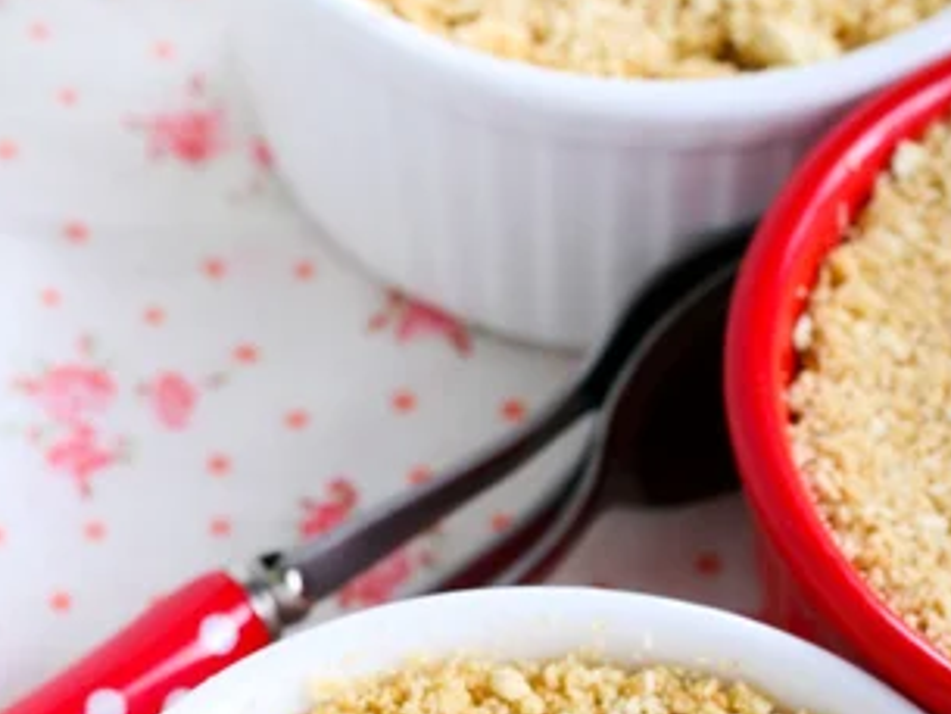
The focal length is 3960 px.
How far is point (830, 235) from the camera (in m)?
0.414
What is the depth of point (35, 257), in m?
0.462
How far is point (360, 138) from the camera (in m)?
0.440
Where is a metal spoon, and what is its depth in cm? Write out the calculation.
Position in the image: (622, 434)
Edge pixels: (266, 615), (746, 241)
Apparent span = sqrt((746 - 266)**2 + (615 - 241)**2) = 609 px
Real span ~ 6.5 cm
Depth = focal length * real span / apparent span = 3960 * 6.5 / 609 = 42.3 cm
